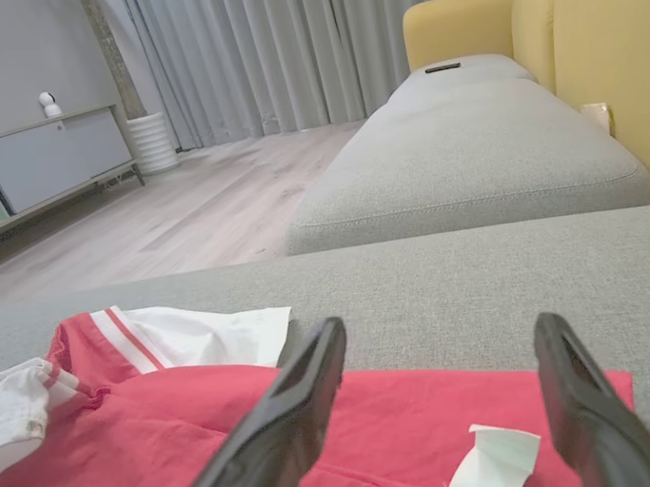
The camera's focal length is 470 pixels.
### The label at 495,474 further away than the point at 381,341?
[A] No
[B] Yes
A

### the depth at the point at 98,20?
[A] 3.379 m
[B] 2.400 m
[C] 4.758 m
A

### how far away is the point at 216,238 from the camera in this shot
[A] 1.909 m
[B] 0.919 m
A

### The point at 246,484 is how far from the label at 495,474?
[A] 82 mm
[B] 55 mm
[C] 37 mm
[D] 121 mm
D

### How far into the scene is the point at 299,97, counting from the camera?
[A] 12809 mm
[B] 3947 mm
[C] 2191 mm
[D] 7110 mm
B

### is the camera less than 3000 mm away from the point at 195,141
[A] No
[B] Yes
A

